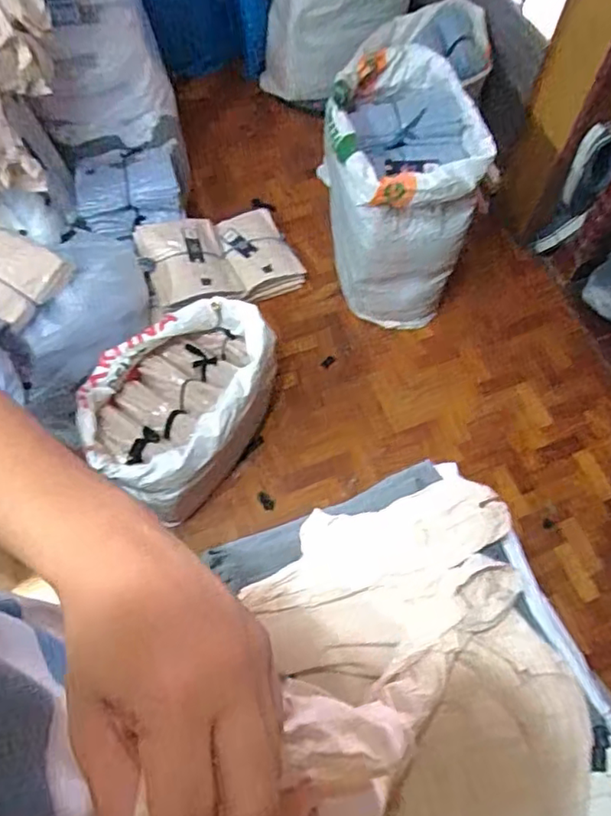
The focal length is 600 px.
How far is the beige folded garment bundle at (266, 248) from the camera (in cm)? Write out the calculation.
Endpoints: (242, 213), (282, 294)
True span ≈ 25.6 cm
Span in pixels = √((282 − 242)² + (294 − 213)²) = 90 px
Distance from the camera = focal length × true span / span in pixels = 600 × 25.6 / 90 = 170.7 cm
